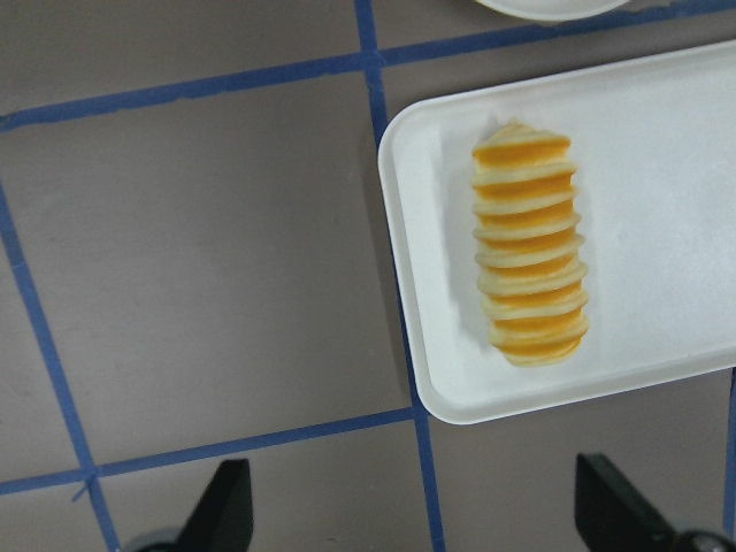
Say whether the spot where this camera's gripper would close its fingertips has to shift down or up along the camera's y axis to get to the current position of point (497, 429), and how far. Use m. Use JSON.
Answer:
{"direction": "down", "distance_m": 0.056}

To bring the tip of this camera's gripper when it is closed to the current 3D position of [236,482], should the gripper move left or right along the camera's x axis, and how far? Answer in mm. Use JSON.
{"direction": "left", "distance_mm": 45}

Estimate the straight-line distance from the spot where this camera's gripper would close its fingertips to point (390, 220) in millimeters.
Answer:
204

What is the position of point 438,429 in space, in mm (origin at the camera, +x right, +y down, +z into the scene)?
(50, 113, 393)

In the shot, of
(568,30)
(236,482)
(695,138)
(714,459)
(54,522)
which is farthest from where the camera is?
(714,459)

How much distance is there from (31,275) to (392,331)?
236mm

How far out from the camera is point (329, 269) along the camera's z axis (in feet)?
1.16

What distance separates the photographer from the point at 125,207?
33.3 cm

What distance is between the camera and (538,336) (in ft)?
1.09

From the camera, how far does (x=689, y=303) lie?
37.9 centimetres

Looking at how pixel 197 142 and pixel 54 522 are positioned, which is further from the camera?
pixel 54 522

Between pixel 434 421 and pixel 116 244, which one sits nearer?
pixel 116 244

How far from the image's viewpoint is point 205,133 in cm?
32.5

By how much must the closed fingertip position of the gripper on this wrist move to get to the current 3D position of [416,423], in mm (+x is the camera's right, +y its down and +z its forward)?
(22, 50, 230)

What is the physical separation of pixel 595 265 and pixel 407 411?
0.17m

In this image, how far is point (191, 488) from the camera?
389mm

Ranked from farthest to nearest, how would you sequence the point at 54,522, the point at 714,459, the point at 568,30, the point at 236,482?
the point at 714,459 > the point at 54,522 > the point at 568,30 > the point at 236,482

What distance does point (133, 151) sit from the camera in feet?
1.06

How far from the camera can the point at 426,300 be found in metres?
0.36

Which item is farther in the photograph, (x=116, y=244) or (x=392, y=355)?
(x=392, y=355)

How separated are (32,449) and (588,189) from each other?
0.42m

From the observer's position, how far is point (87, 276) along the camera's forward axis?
1.123 ft

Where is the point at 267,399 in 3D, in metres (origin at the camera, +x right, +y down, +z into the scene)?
(-0.072, 0.087, 0.375)

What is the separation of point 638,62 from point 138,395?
38.6cm

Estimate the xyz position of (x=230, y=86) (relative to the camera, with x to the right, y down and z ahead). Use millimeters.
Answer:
(-83, -113, 319)

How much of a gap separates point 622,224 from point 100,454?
0.40 m

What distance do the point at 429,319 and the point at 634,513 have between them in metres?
0.25
